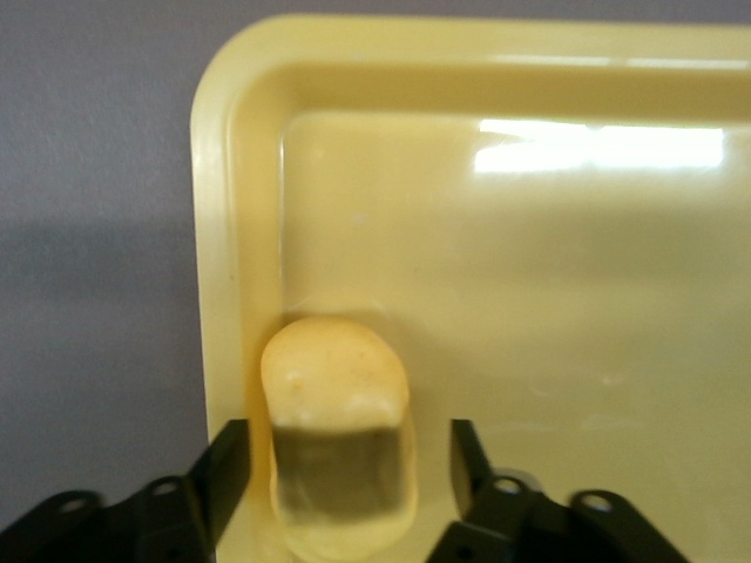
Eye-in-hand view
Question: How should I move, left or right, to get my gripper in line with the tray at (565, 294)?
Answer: Easy: right.

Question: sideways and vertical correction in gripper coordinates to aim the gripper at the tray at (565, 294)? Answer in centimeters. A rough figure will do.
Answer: It's 9 cm to the right and 6 cm up.

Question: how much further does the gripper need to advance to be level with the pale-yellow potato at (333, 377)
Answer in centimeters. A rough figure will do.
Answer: 1 cm more.

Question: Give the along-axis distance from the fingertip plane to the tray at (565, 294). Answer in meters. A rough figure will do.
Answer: I'd say 0.04 m.

